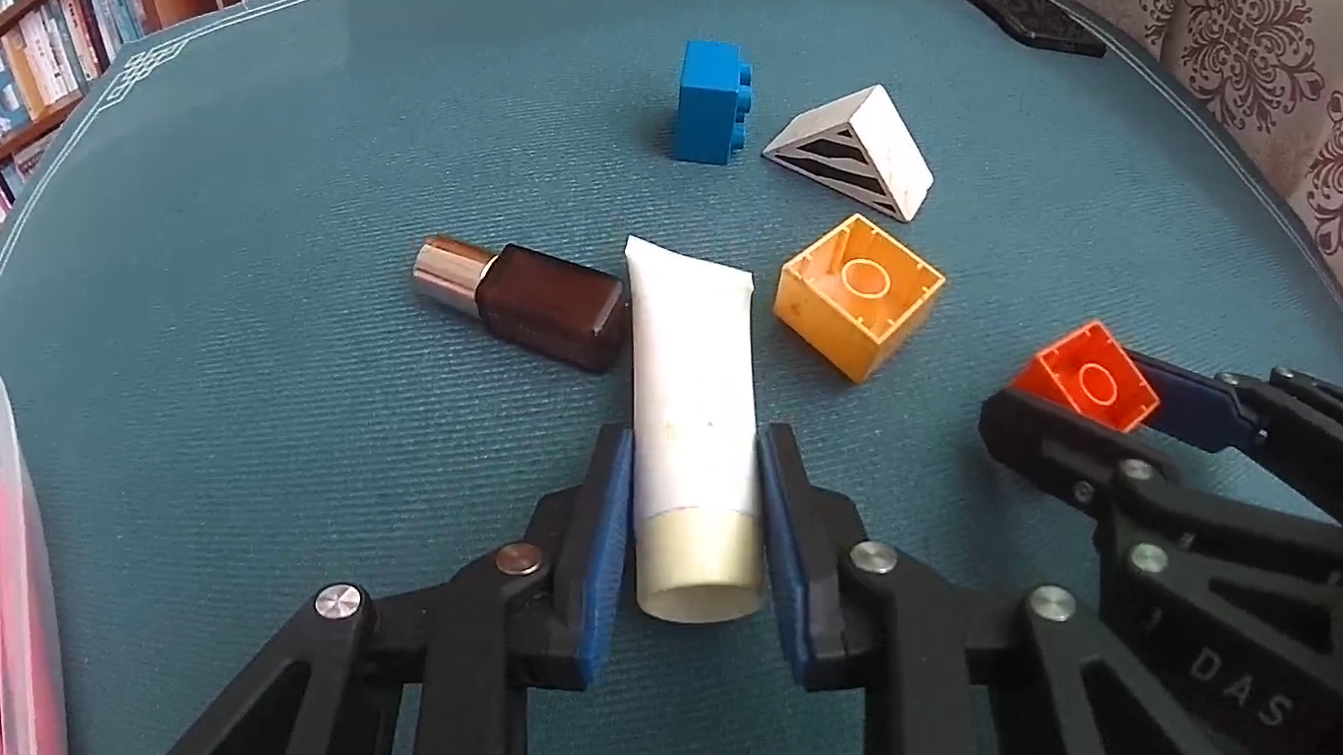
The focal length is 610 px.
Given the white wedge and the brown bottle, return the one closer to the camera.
The brown bottle.

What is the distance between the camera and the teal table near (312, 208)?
Around 188mm.

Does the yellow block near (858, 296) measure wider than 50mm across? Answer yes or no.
No.

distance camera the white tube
Around 118mm.

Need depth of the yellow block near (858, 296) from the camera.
Around 145mm.

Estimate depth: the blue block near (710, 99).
Around 185mm.

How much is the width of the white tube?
Around 24mm.

